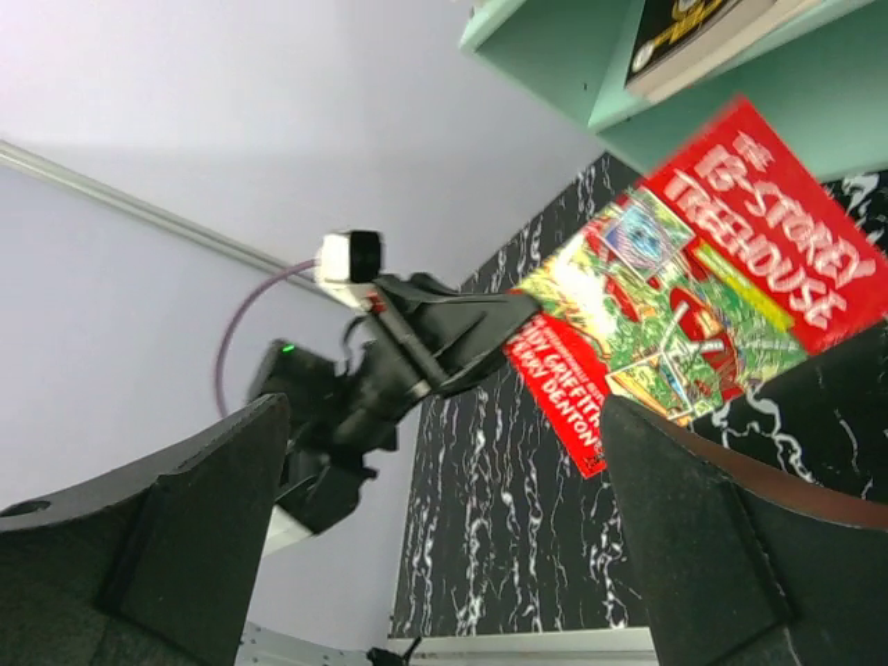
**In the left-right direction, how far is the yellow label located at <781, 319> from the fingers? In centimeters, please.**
right: 18.8 centimeters

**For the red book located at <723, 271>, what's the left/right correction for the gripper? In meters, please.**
right: 0.160 meters

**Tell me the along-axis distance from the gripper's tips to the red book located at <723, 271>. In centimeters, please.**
14.8 centimeters

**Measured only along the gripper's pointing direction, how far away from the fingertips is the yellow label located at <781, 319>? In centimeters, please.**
12.0 centimeters

